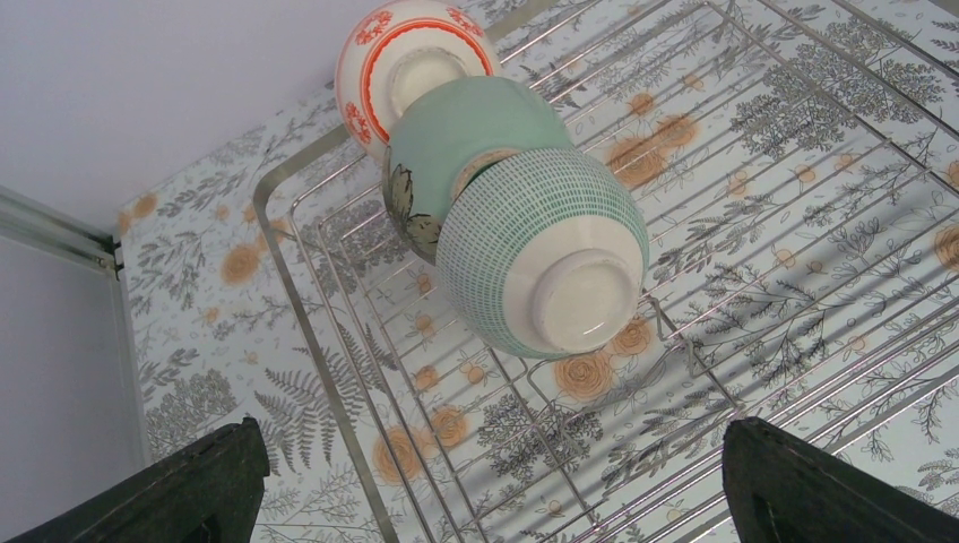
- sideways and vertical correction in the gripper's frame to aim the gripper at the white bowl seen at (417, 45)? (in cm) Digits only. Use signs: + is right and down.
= [-4.2, -7.0]
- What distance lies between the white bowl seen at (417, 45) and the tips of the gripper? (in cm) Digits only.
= 25.1
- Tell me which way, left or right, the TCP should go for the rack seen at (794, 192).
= right
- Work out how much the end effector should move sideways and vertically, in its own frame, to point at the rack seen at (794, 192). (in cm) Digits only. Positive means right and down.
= [22.1, 2.6]
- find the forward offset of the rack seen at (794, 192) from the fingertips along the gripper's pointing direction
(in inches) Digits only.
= 10.8
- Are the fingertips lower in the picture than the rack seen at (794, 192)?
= yes
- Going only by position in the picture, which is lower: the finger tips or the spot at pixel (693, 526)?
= the spot at pixel (693, 526)
